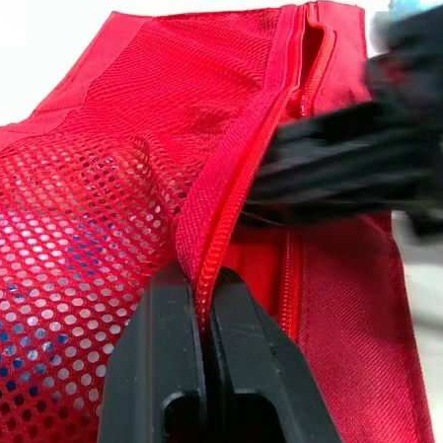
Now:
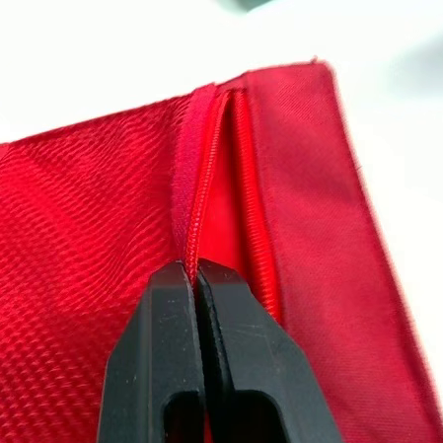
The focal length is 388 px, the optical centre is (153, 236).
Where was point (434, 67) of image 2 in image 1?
out of view
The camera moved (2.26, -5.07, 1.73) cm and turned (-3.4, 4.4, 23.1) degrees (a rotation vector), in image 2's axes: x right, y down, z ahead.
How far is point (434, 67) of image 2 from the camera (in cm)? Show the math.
Match in image 1: out of view, so can't triangulate
Depth by eye ≈ 15.2 cm
